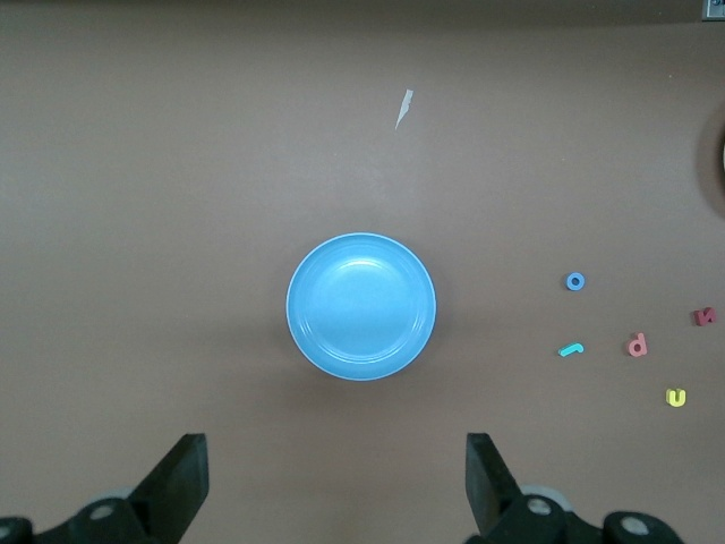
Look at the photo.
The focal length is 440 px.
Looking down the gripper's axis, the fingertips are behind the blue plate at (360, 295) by 0.435m.
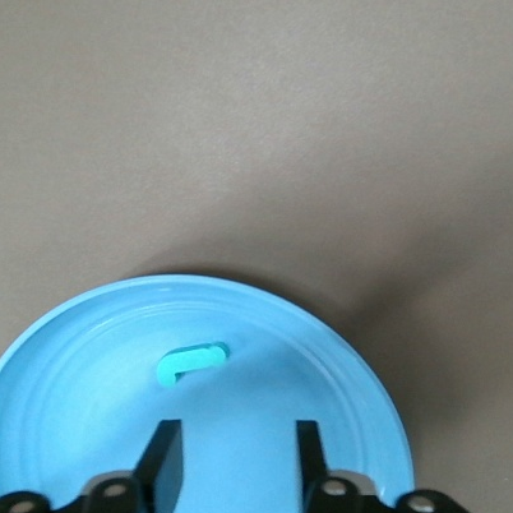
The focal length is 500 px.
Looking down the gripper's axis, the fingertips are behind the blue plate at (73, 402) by 0.064m.
